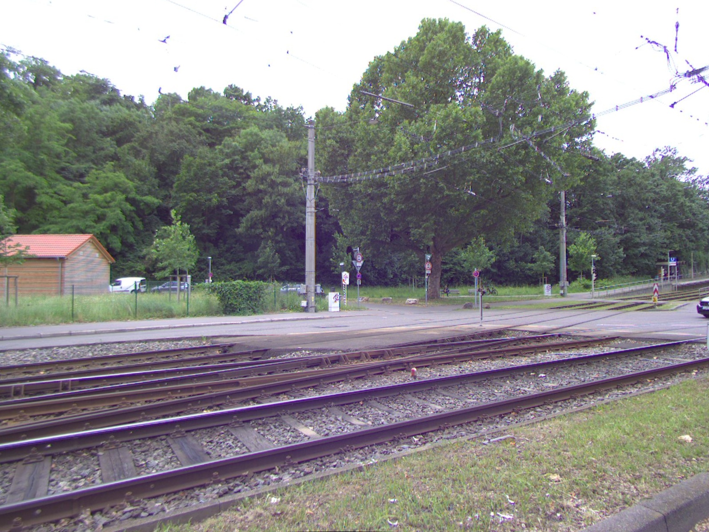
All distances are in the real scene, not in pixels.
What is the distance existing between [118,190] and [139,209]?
298 centimetres

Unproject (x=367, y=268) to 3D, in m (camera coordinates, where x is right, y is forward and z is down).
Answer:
(1.71, 58.36, 0.32)

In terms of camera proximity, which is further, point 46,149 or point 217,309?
point 46,149

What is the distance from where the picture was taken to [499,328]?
15.3 m

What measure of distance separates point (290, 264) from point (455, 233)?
70.5 ft

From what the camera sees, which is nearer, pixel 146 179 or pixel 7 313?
pixel 7 313

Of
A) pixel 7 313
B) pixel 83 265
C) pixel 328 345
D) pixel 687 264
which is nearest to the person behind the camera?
pixel 328 345

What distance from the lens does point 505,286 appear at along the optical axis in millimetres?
52123

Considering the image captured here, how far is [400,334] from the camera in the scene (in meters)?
12.5

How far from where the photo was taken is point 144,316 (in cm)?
2008

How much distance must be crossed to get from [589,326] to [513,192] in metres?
18.3

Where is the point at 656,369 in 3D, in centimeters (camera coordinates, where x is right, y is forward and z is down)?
(543, 799, 179)

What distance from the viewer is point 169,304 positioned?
2142cm

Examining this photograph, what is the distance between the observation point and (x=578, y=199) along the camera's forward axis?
6396 cm

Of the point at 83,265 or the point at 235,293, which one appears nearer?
the point at 235,293

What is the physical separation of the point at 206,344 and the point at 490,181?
2387 cm

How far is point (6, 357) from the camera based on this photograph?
896cm

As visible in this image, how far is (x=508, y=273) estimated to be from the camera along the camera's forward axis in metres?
61.9

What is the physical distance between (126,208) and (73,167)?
930 centimetres

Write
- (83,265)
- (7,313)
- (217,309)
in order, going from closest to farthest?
(7,313) < (217,309) < (83,265)

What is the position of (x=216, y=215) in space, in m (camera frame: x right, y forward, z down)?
(-17.43, 54.49, -6.13)

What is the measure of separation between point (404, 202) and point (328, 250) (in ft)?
81.4

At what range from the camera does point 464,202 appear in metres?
37.5
